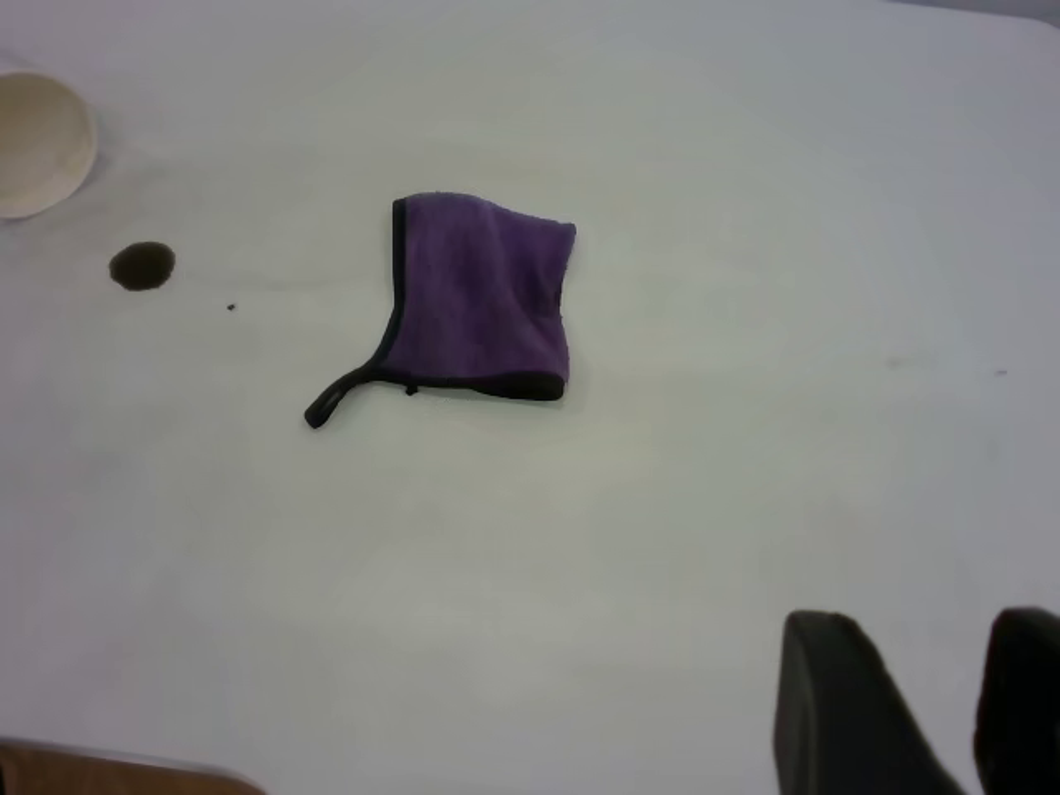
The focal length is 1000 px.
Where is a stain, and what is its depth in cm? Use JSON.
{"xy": [141, 265], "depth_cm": 58.6}
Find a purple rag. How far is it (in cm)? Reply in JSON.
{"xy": [476, 323], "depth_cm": 56.1}
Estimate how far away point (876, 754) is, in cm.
9.1
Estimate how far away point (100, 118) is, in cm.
64.7
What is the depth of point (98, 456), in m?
0.521
